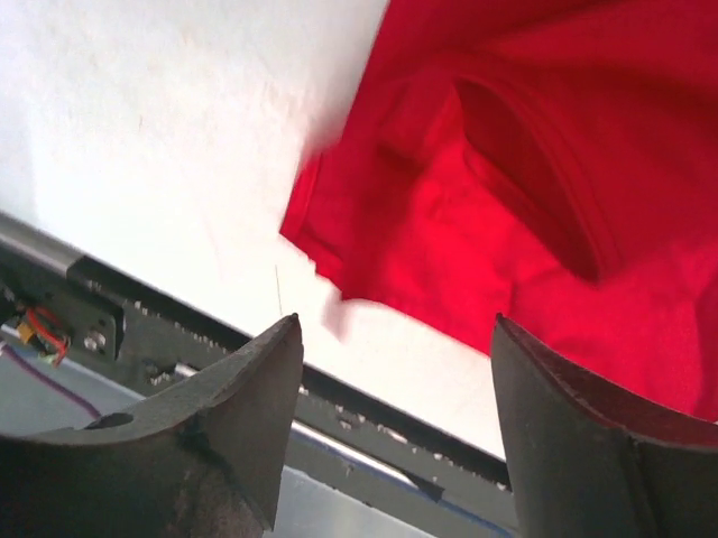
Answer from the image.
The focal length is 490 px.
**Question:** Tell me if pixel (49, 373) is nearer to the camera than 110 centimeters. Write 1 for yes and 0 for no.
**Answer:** 1

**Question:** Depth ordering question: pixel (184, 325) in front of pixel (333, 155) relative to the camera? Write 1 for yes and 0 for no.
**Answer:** 0

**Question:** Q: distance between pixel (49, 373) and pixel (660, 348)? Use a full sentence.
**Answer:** The distance from pixel (49, 373) to pixel (660, 348) is 46.9 centimeters.

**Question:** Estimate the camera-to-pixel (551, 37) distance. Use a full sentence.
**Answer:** From the lens, pixel (551, 37) is about 15.9 centimeters away.

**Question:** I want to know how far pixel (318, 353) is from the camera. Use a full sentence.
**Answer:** Seen from the camera, pixel (318, 353) lies at a depth of 31.7 centimeters.

